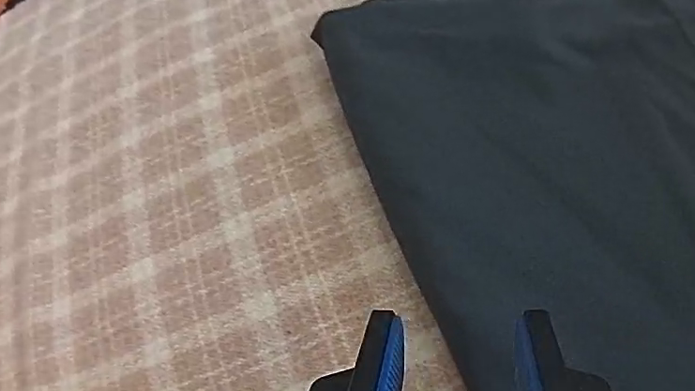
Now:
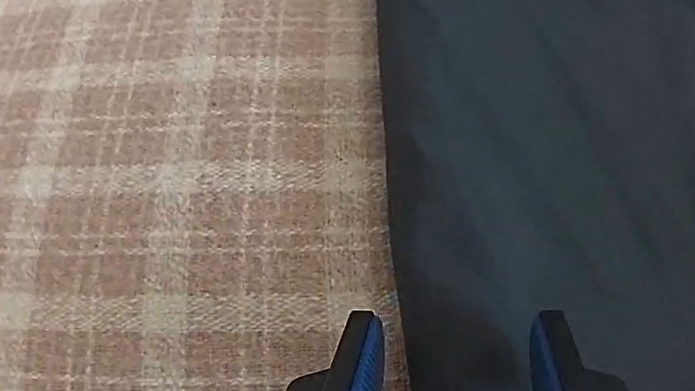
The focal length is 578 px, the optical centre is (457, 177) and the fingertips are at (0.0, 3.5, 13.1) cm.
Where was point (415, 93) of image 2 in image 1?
[440, 265]
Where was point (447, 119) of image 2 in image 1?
[478, 281]
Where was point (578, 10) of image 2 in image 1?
[538, 118]
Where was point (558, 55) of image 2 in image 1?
[536, 171]
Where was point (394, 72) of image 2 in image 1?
[415, 255]
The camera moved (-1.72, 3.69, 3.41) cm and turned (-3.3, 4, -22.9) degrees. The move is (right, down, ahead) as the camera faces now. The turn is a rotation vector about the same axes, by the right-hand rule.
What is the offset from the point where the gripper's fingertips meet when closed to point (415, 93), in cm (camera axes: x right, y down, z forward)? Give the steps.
In image 1: (440, 265)
Lens distortion: small
Corrected for the turn = (440, 265) rotated by (3.3, -4, 22.9) degrees = (374, 211)
Disparity in y = 211 - 93 = 118 px
Pixels from centre = 211 - 177 = 34 px
Depth = (focal length × move down - pixels from centre × move ahead) / disparity = (578 × 3.69 - 34 × 3.41) / 118 = (2132.82 - 115.94) / 118 = 2016.88 / 118 = 17.1 cm
Right of the camera = (x - centre x) × depth / focal length = (415 - 457) × 17.1 / 578 = -1.2 cm
Down from the camera = (y - centre y) × depth / focal length = (93 - 177) × 17.1 / 578 = -2.5 cm
Offset = (right, down, depth) - fingertips = (-1.2, -2.5, 17.1) - (0.0, 3.5, 13.1) = (-1.2, -6.0, 4.0) cm
If I closed now, would that point be between the fingertips? no
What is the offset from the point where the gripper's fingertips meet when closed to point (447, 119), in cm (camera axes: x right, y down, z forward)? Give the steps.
In image 1: (478, 281)
Lens distortion: small
Corrected for the turn = (478, 281) rotated by (3.3, -4, 22.9) degrees = (403, 240)
Disparity in y = 240 - 119 = 121 px
Pixels from centre = 240 - 177 = 63 px
Depth = (focal length × move down - pixels from centre × move ahead) / disparity = (578 × 3.69 - 63 × 3.41) / 121 = (2132.82 - 214.83) / 121 = 1917.99 / 121 = 15.9 cm
Right of the camera = (x - centre x) × depth / focal length = (447 - 457) × 15.9 / 578 = -0.3 cm
Down from the camera = (y - centre y) × depth / focal length = (119 - 177) × 15.9 / 578 = -1.6 cm
Offset = (right, down, depth) - fingertips = (-0.3, -1.6, 15.9) - (0.0, 3.5, 13.1) = (-0.3, -5.1, 2.8) cm
If I closed now, would that point be between the fingertips? no
